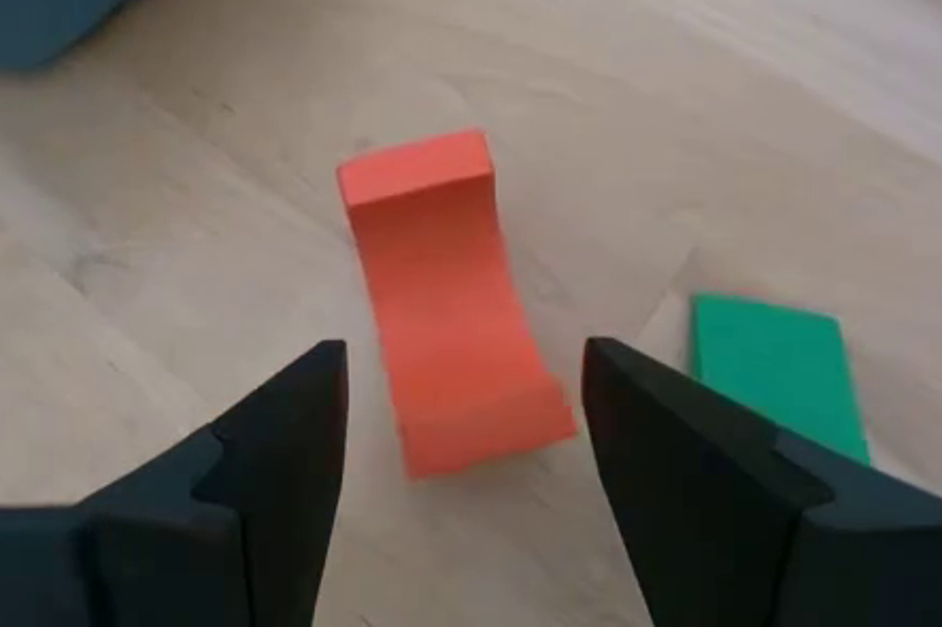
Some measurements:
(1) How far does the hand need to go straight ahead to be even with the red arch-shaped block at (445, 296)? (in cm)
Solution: Approximately 2.9 cm
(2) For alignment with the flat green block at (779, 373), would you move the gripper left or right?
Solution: Right
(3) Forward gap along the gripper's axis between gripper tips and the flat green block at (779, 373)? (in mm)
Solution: Approximately 20 mm
